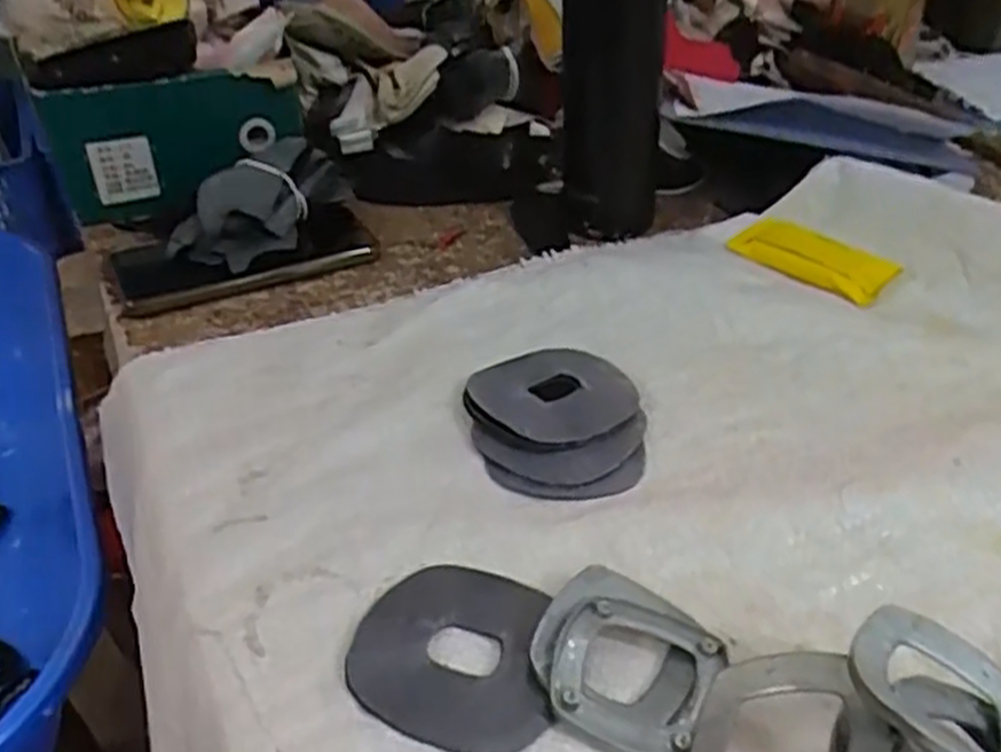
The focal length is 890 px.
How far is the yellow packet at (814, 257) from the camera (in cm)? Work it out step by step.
Edge pixels: (741, 230), (883, 286)
Real size ≈ 9.6 cm
Size in pixels = √((883 - 741)² + (286 - 230)²) = 153 px
Depth = focal length × real size / size in pixels = 890 × 9.6 / 153 = 55.8 cm
